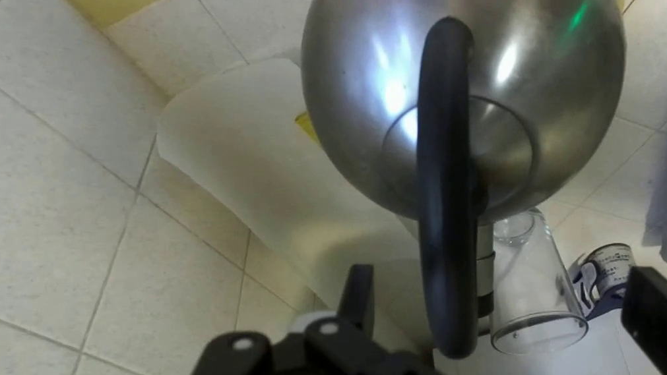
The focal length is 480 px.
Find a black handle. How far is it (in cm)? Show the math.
Location: (446, 177)
Opposite edges: (418, 189), (475, 187)
Size in the image = sqrt((475 - 418)^2 + (189 - 187)^2) = 57 px
Actual size: about 1.9 cm
Depth = focal length * actual size / size in the image = 480 * 1.9 / 57 = 16.0 cm
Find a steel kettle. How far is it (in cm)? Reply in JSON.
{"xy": [462, 87], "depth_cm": 16.1}
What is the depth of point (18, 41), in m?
0.260
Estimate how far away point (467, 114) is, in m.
0.159
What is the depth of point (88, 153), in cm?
28.2
